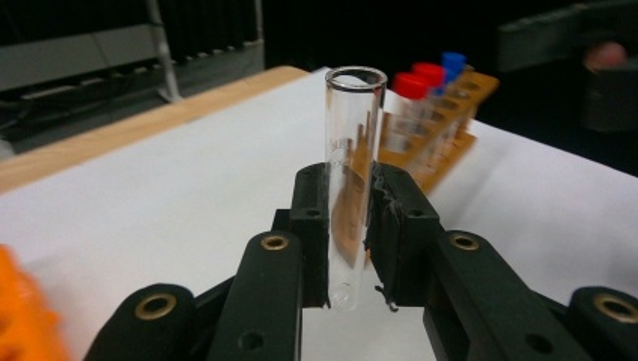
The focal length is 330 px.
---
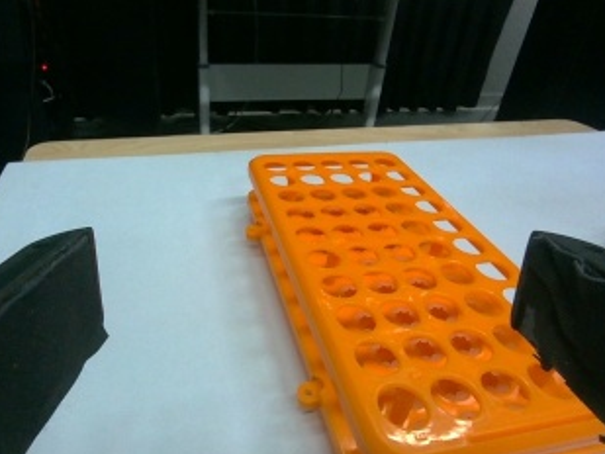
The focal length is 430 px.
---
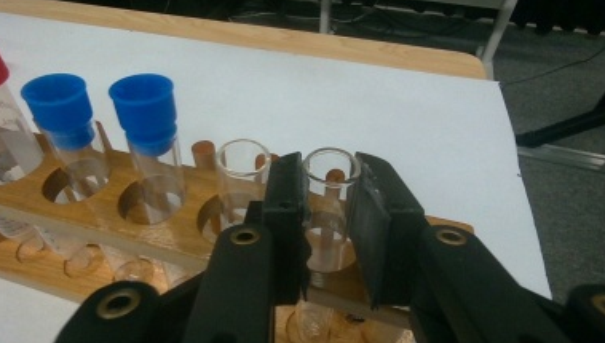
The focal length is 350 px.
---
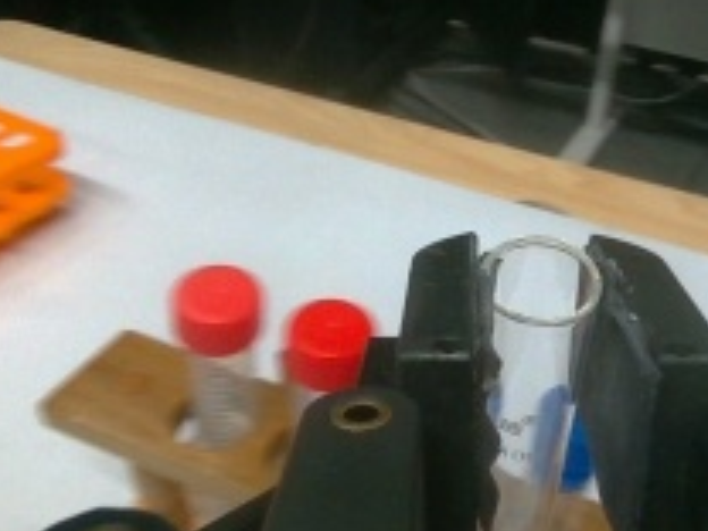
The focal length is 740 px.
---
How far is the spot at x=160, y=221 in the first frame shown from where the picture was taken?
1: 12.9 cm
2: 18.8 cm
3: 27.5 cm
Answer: 3
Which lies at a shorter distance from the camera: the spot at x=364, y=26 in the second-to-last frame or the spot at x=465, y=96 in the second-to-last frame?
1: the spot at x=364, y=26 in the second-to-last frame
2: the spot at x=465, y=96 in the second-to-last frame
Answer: 2
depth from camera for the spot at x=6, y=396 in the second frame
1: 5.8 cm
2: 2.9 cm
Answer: 1
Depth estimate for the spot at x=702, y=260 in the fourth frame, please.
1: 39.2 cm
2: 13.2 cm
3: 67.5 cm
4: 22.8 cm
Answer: 1
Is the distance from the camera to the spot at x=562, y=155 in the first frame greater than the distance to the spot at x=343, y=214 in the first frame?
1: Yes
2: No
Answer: 1
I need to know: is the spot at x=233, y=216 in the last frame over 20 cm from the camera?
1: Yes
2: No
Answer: 1
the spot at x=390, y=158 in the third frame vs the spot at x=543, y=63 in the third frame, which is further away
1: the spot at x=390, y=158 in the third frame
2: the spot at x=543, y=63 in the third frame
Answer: 2
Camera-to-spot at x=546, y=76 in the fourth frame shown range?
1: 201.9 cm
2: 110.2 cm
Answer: 1
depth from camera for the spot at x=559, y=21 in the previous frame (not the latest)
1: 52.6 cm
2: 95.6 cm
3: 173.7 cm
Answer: 3
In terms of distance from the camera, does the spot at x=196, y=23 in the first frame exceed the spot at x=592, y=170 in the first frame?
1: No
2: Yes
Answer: 2
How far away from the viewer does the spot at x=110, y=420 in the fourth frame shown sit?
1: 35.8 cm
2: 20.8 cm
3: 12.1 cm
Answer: 2
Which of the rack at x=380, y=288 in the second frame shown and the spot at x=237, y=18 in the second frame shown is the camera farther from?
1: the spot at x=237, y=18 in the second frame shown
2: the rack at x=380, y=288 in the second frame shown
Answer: 1
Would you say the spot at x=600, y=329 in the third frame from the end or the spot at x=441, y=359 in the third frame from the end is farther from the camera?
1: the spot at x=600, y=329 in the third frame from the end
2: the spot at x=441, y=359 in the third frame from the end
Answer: 2
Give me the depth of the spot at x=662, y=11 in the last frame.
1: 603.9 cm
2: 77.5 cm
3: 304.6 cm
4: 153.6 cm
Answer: 4
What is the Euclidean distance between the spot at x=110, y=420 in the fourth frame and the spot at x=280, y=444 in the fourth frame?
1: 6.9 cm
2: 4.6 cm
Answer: 2
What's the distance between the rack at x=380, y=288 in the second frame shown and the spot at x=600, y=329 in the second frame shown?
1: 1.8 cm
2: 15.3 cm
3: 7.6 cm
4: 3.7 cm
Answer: 2
